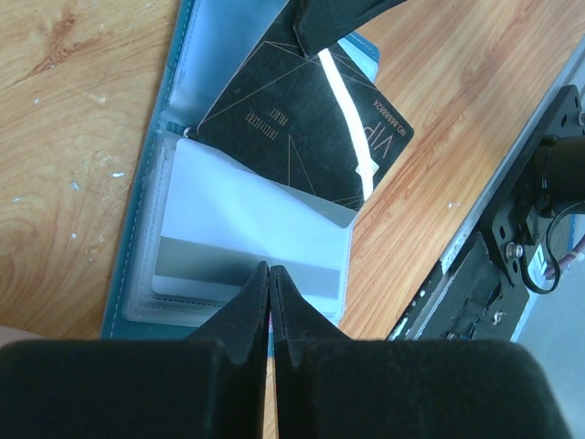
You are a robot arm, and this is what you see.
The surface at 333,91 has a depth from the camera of 0.146 m.
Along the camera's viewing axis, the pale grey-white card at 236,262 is 0.143 m out.
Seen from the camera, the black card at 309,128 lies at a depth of 0.148 m.
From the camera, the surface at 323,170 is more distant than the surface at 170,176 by 0.028 m.
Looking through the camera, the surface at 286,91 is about 0.139 m away.
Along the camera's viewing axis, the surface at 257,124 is 0.141 m out.
